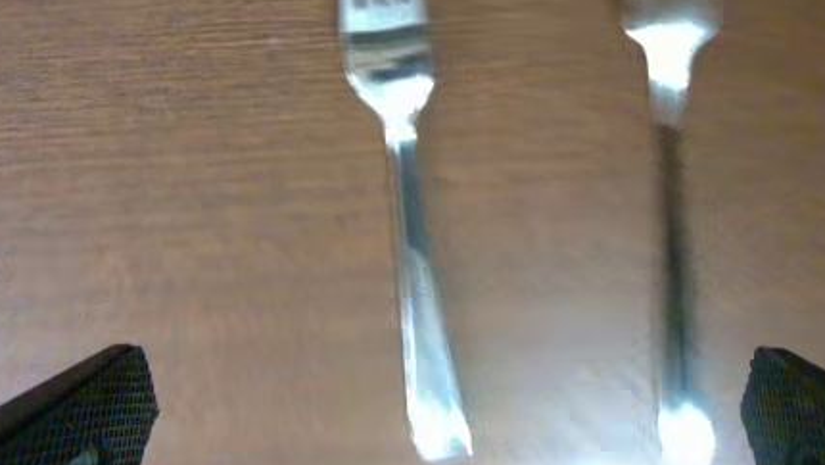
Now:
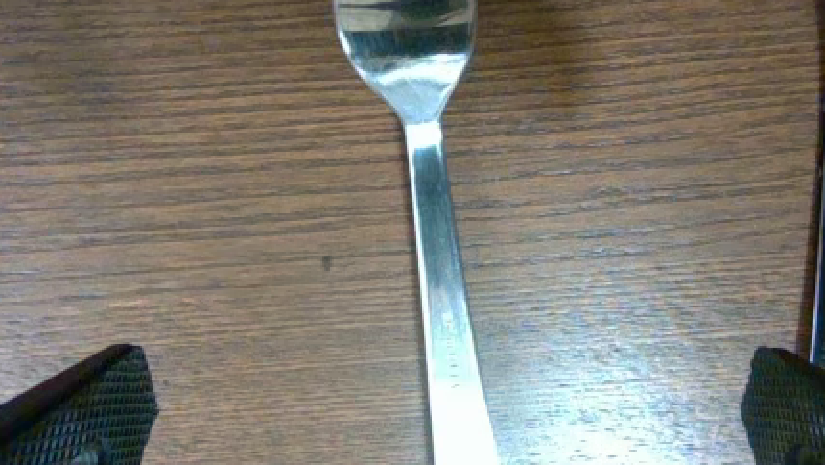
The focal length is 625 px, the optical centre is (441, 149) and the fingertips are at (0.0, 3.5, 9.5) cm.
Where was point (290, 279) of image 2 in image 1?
[315, 231]
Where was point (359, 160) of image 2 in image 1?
[362, 154]
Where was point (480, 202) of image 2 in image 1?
[438, 182]
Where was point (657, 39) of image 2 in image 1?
[544, 78]
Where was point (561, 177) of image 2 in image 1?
[490, 167]
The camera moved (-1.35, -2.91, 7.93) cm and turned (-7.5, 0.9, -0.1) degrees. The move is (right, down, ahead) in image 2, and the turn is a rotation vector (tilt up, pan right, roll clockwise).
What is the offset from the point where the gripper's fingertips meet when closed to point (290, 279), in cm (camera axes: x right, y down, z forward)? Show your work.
Match in image 1: (315, 231)
Lens distortion: small
Without the rotation = (315, 231) rotated by (7.5, -0.9, 0.1) degrees = (306, 149)
Disparity in y = 149 - 279 = -130 px
Pixels from centre = 149 - 149 = 0 px
Depth = (focal length * move down - pixels from centre * move ahead) / disparity = (625 * (-2.91) - 0 * 7.93) / (-130) = (-1818.75 - 0) / (-130) = -1818.75 / (-130) = 14.0 cm
Right of the camera = (x - centre x) * depth / focal length = (290 - 441) * 14.0 / 625 = -3.4 cm
Down from the camera = (y - centre y) * depth / focal length = (279 - 149) * 14.0 / 625 = 2.9 cm
From the fingertips = (right, down, depth) - fingertips = (-3.4, 2.9, 14.0) - (0.0, 3.5, 9.5) = (-3.4, -0.6, 4.5) cm
Would closing now pinch that exact spot? no
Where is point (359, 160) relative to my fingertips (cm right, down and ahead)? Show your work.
Match in image 1: (362, 154)
Lens distortion: small
Without the rotation = (362, 154) rotated by (7.5, -0.9, 0.1) degrees = (351, 72)
Disparity in y = 72 - 160 = -88 px
Pixels from centre = 72 - 149 = -77 px
Depth = (focal length * move down - pixels from centre * move ahead) / disparity = (625 * (-2.91) - (-77) * 7.93) / (-88) = (-1818.75 - (-610.61)) / (-88) = -1208.14 / (-88) = 13.7 cm
Right of the camera = (x - centre x) * depth / focal length = (359 - 441) * 13.7 / 625 = -1.8 cm
Down from the camera = (y - centre y) * depth / focal length = (160 - 149) * 13.7 / 625 = 0.2 cm
From the fingertips = (right, down, depth) - fingertips = (-1.8, 0.2, 13.7) - (0.0, 3.5, 9.5) = (-1.8, -3.3, 4.2) cm
Would closing now pinch that exact spot? no
